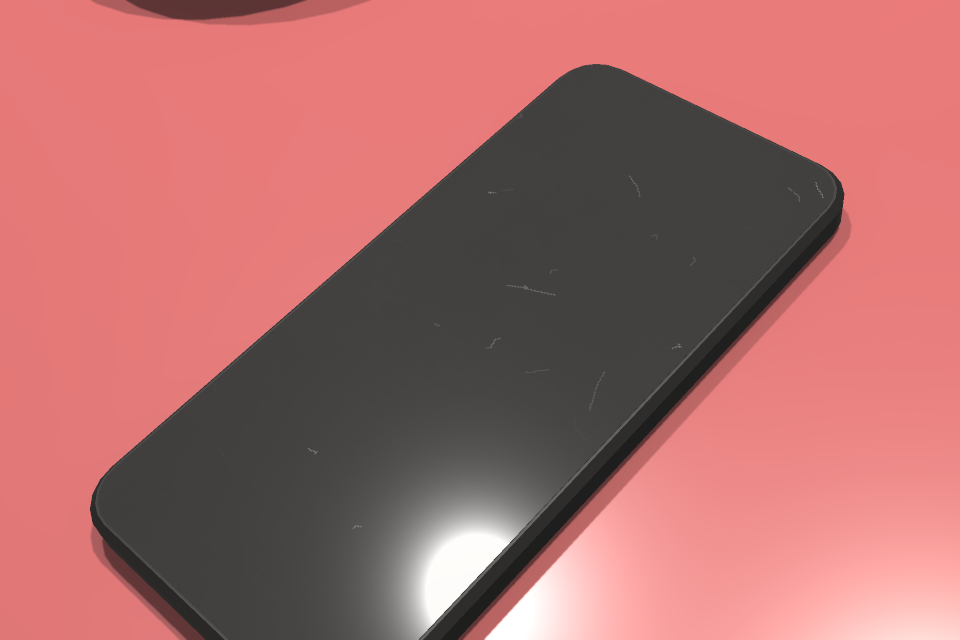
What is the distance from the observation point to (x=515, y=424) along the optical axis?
21.9 cm

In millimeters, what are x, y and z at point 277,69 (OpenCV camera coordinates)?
(-48, -59, 300)

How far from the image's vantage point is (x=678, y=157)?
0.253 meters

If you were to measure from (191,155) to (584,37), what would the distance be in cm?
9.4

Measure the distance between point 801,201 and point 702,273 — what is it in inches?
1.01

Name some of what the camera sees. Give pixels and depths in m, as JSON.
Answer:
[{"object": "phone", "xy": [468, 372], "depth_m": 0.228}]

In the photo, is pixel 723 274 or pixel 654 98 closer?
pixel 723 274

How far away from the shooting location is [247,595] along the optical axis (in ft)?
0.676

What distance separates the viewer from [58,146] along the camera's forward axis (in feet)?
0.963

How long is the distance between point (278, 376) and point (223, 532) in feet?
0.106

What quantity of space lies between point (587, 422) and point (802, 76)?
0.341 ft

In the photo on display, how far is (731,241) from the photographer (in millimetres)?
238

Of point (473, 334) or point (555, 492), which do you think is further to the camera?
point (473, 334)

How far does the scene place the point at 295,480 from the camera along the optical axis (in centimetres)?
21.8

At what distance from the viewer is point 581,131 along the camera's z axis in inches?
10.29

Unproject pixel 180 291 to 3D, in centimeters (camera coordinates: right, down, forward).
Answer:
(-6.2, -0.6, 26.0)

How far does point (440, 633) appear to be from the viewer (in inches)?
7.82

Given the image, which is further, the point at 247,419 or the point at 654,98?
the point at 654,98
